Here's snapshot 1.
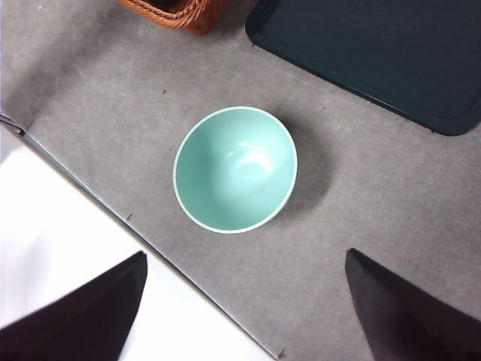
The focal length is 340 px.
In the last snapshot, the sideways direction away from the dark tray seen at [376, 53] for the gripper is left.
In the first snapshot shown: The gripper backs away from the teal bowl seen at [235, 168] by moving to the right.
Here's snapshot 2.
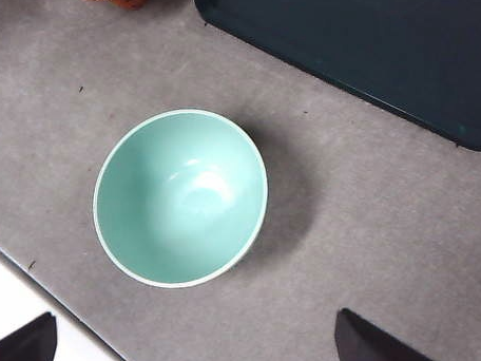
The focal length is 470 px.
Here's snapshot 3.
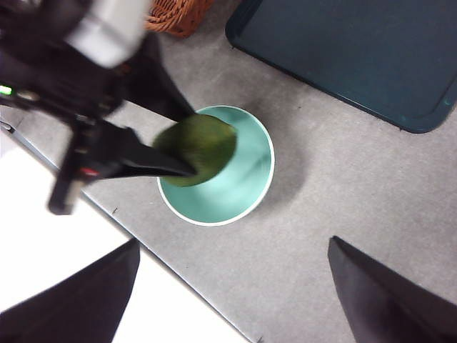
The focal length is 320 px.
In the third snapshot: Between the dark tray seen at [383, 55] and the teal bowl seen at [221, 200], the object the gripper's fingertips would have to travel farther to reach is the dark tray.
